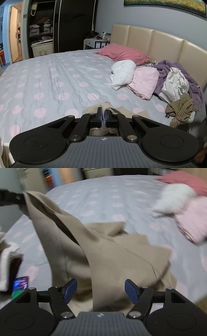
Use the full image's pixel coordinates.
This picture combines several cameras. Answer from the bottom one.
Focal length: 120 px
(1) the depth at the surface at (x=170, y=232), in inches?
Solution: 15.5
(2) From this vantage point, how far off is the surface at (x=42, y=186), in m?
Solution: 1.958
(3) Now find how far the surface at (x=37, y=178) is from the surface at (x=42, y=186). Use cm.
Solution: 25.7
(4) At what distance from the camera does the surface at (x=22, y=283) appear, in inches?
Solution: 12.3
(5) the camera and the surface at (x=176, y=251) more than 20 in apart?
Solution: No.
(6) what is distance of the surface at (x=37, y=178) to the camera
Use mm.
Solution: 1709
